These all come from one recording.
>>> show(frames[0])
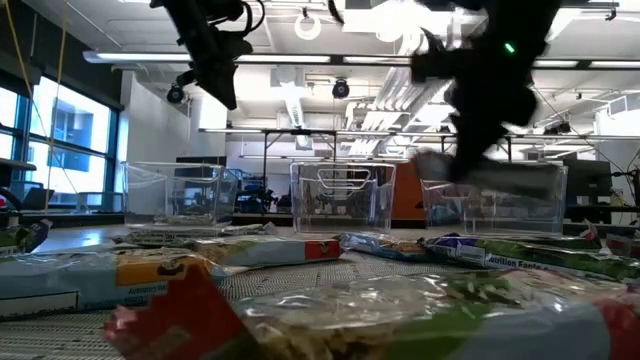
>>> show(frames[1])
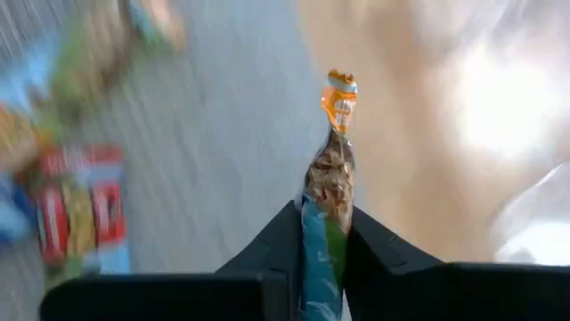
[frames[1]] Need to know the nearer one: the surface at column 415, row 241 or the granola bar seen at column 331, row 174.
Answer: The granola bar seen at column 331, row 174
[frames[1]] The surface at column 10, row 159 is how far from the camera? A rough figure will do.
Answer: 0.13 m
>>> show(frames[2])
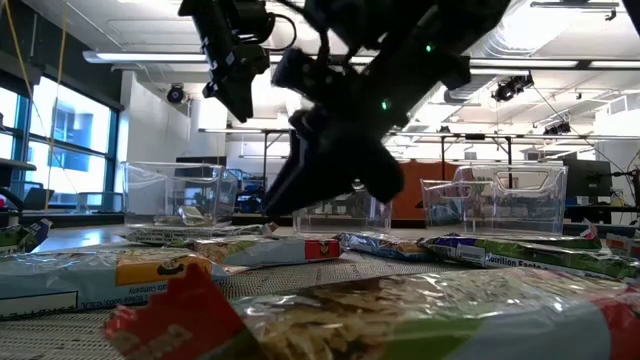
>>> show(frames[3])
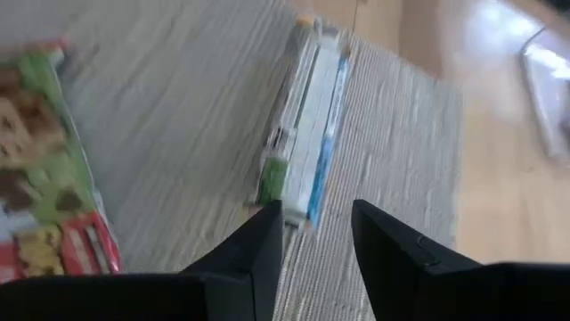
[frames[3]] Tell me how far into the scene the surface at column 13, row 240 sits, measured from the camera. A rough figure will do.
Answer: 0.09 m
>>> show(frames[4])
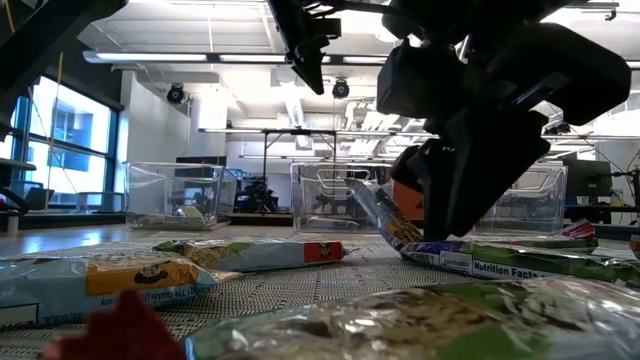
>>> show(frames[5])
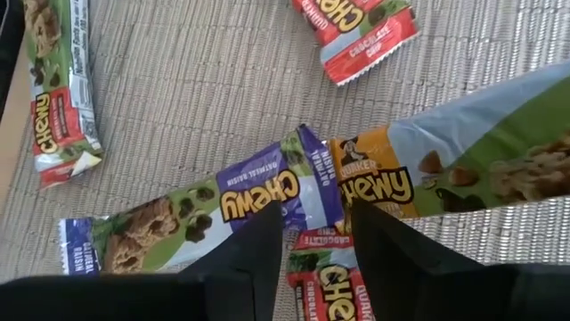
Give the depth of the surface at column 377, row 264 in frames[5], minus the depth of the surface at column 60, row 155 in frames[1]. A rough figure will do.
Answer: -0.06 m
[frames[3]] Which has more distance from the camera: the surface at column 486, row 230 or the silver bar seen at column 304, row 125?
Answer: The surface at column 486, row 230
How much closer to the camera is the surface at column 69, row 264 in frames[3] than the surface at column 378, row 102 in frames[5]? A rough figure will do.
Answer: 0.03 m
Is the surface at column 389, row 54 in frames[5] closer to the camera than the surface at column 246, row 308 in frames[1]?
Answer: No
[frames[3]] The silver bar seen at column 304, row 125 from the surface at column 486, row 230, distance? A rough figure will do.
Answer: 0.14 m
